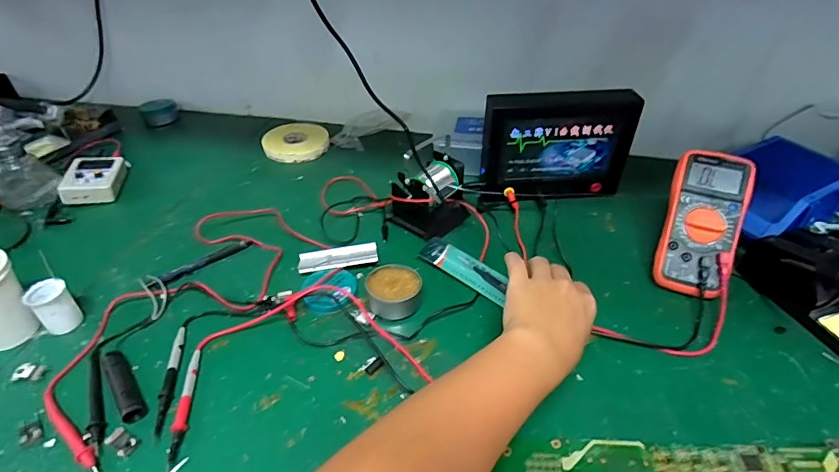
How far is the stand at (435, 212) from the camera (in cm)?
64.6
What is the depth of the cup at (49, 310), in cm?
51.6
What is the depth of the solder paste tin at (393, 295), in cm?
54.5
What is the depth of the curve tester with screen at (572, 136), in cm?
66.4
